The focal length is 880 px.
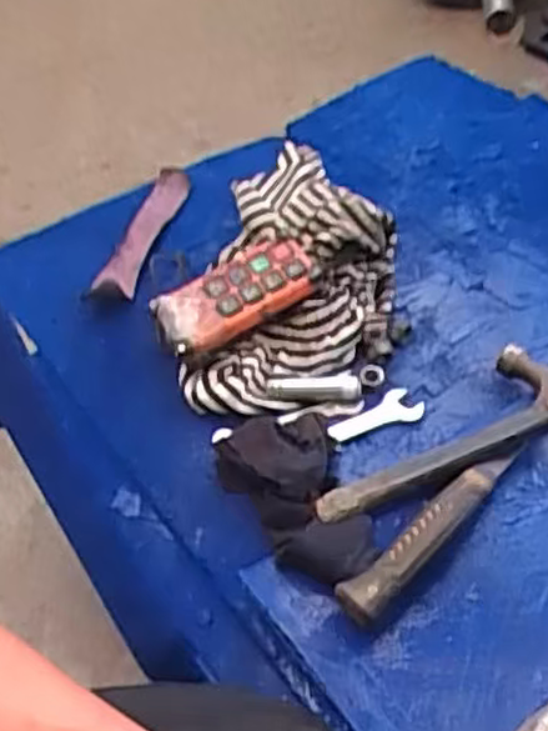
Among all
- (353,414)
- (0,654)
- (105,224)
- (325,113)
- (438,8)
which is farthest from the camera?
(438,8)

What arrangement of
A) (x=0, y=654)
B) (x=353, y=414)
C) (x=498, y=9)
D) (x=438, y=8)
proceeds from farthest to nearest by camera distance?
(x=438, y=8) → (x=498, y=9) → (x=353, y=414) → (x=0, y=654)

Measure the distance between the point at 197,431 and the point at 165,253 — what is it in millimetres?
226

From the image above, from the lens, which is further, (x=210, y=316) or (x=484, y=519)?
(x=210, y=316)

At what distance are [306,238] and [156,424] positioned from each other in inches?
9.35

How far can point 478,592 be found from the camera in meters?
0.697

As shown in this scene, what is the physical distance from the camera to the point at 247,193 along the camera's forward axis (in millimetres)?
915

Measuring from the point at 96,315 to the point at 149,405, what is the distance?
0.384 ft

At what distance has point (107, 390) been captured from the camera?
2.821ft

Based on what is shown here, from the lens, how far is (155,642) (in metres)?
0.693

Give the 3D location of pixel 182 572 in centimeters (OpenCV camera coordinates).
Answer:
(-7.6, 17.3, 72.9)

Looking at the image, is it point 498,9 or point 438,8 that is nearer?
point 498,9

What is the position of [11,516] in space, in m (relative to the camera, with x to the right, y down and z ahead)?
(-0.304, 0.175, 1.020)

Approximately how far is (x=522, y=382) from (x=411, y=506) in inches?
7.26

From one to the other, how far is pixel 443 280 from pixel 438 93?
313 millimetres

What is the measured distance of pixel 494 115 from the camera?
108.9 cm

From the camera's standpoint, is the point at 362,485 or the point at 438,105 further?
the point at 438,105

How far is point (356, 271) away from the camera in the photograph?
0.867 meters

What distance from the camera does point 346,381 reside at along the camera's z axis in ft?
2.702

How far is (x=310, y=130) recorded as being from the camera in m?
1.116

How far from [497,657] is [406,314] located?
36.2cm

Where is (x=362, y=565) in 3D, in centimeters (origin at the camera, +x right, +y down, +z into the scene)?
(7.0, 15.7, 68.8)

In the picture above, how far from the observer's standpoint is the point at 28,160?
1442 millimetres
